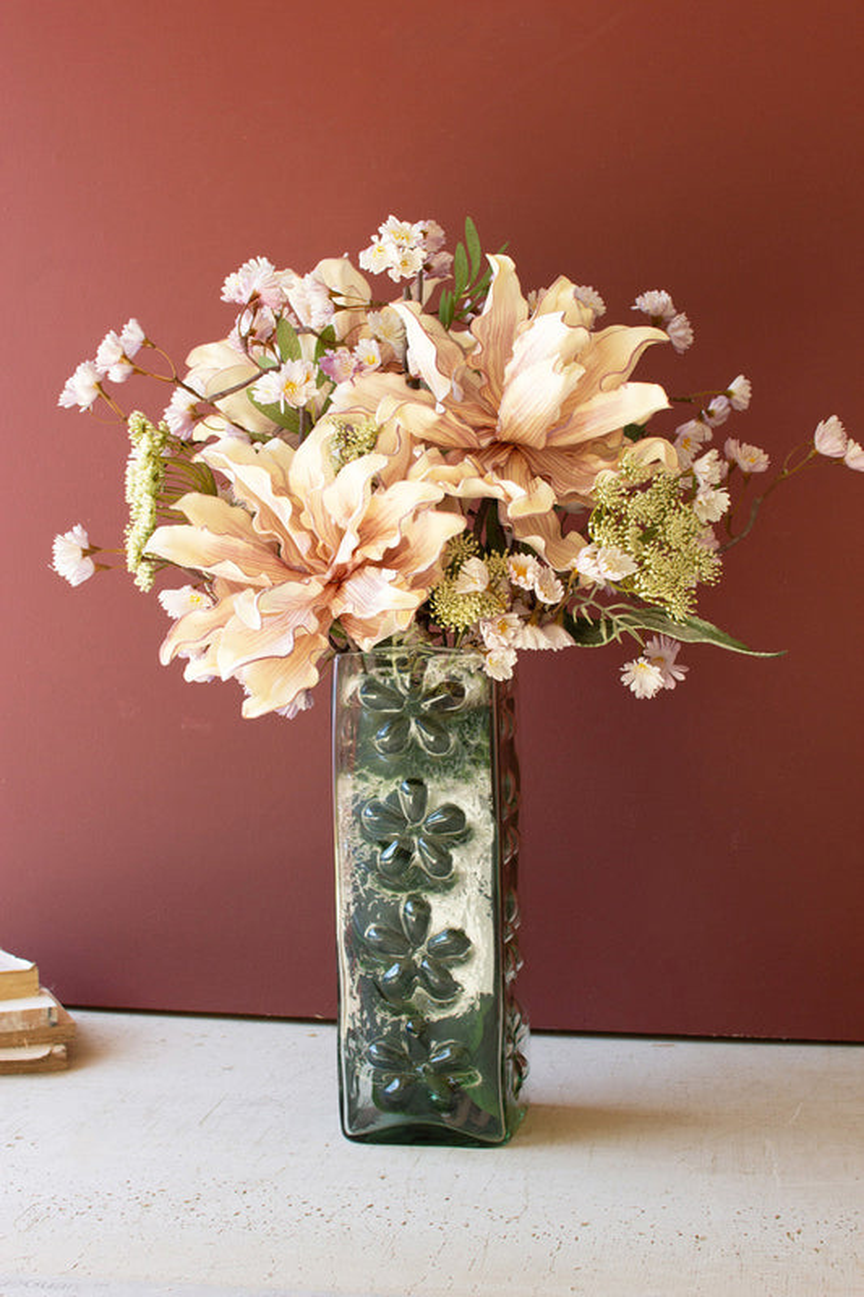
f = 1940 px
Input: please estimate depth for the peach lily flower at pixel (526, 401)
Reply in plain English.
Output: Its depth is about 1.098 meters.
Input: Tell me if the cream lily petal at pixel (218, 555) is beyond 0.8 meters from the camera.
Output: Yes.
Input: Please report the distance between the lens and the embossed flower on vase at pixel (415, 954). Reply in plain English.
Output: About 1.173 meters from the camera.
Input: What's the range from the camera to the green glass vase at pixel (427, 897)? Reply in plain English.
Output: Somewhere near 1.172 meters.
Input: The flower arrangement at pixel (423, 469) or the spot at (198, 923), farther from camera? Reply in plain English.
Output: The more distant is the spot at (198, 923).
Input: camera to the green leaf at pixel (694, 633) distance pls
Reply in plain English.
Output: Looks like 1.145 meters.
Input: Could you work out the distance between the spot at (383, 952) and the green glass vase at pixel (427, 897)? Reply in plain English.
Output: It comes to 0.043 meters.
